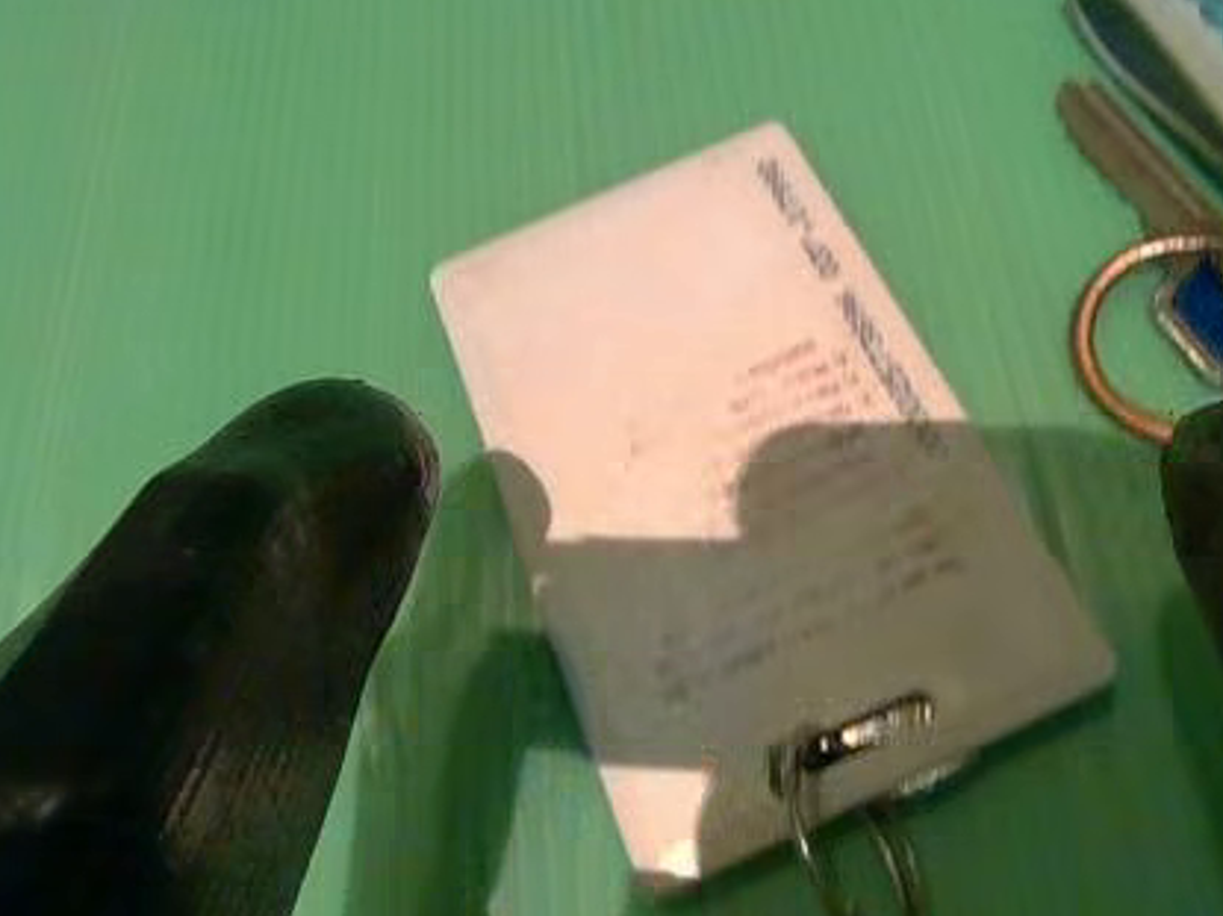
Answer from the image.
required jaw opening for the white card: 0.045 m
distance camera to the white card: 0.114 m
